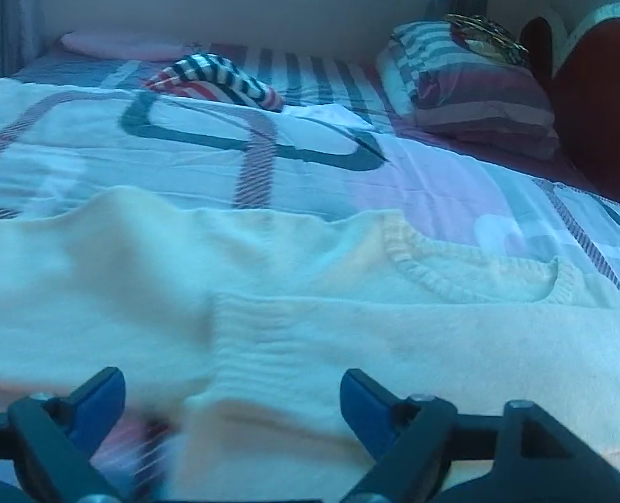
**Question:** dist the spot at 331,174 to the spot at 356,269 (millimetres)? Answer in JSON.
**Answer:** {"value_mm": 128}

**Question:** How far from the spot at 425,368 is the spot at 98,19 (millimetres)? Answer in JSON.
**Answer:** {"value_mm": 1943}

**Question:** Depth estimate for the spot at 429,19, please. I need it in millimetres. Answer in JSON.
**Answer:** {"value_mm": 1699}

**Question:** What is the depth value of the spot at 209,477 (millimetres)? Answer in JSON.
**Answer:** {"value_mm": 155}

**Question:** Distance from camera: which is greater, the spot at 535,154 or the spot at 331,174? Answer in JSON.
**Answer:** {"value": "spot at 535,154"}

**Question:** Which one is more distant from the lens: the spot at 356,269 or the spot at 98,19? Answer in JSON.
**Answer:** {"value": "spot at 98,19"}

